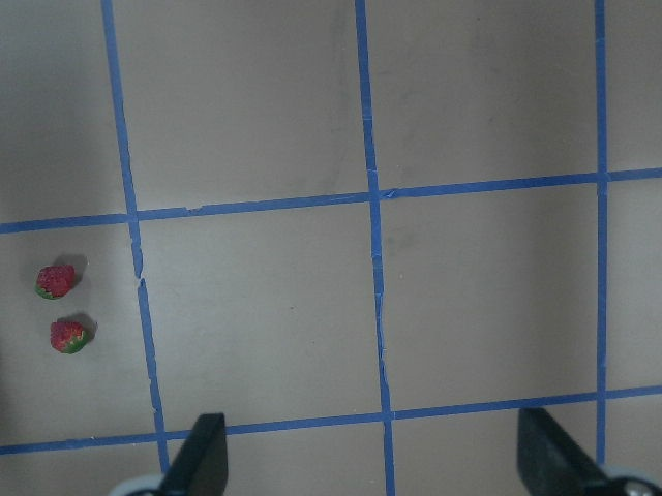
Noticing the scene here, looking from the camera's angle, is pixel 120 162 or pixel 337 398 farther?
pixel 337 398

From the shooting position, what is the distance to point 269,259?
0.492 m

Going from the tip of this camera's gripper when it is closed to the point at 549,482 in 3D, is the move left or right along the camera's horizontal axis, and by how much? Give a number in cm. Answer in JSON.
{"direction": "right", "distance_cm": 4.4}

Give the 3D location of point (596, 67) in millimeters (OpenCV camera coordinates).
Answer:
(263, -181, 477)

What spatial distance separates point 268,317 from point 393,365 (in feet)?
0.466

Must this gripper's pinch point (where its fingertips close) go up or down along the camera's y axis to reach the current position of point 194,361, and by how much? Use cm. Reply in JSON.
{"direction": "down", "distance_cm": 6.0}

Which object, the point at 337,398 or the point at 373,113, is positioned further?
the point at 337,398

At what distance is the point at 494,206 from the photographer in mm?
492

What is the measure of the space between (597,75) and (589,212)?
0.447ft

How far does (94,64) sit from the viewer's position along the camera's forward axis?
18.16 inches

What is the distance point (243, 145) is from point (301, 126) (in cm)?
6.0

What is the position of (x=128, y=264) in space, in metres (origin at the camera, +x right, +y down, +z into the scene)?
(-0.207, 0.015, 0.488)

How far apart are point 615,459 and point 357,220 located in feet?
1.301

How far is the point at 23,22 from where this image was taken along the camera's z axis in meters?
0.454

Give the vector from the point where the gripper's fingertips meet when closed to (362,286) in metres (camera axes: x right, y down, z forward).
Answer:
(0.019, -0.019, 0.339)

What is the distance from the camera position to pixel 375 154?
482mm

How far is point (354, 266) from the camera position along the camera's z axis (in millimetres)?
496

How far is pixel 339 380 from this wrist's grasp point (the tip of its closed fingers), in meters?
0.361

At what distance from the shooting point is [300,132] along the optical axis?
476 millimetres

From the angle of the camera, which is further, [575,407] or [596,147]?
[575,407]

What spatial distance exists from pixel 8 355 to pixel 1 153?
8.18 inches

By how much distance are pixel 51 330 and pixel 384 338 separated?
33.8 centimetres

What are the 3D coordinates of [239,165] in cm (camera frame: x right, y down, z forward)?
(-9.3, -8.3, 47.9)

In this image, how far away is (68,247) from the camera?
0.484 metres

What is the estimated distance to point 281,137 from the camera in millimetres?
476
